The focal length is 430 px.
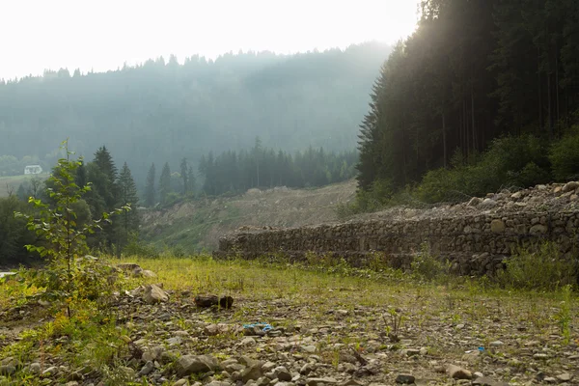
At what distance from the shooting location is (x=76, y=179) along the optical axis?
49.4 meters

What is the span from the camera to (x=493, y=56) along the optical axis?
26.4 m

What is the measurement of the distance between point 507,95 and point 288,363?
88.1ft

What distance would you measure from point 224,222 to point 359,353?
6879 centimetres

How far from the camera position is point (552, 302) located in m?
7.27

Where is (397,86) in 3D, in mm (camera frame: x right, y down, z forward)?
(9368, -9284, 37125)

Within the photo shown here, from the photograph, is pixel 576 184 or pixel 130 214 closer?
pixel 576 184

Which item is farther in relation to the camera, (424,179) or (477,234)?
(424,179)

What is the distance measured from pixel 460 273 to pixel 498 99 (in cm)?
2243

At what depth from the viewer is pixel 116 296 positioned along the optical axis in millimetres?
7438

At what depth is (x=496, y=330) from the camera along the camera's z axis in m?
4.86

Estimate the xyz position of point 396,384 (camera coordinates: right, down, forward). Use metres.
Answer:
(0.81, 1.46, 3.25)

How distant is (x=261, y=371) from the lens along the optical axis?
143 inches

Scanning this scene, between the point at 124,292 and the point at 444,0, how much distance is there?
32963mm

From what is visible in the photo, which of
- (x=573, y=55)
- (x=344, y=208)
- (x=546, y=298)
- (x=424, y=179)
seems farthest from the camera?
(x=344, y=208)

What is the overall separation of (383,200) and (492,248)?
796 inches

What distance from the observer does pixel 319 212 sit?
5834 centimetres

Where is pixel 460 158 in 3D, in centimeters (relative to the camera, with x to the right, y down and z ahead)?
(1096, -219, 2728)

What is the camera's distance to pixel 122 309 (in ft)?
22.0

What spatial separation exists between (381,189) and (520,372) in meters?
31.4

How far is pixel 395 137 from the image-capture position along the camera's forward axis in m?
36.3

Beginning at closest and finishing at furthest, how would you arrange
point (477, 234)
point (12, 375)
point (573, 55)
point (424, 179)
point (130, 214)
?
point (12, 375), point (477, 234), point (573, 55), point (424, 179), point (130, 214)

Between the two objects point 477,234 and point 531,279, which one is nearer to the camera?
point 531,279
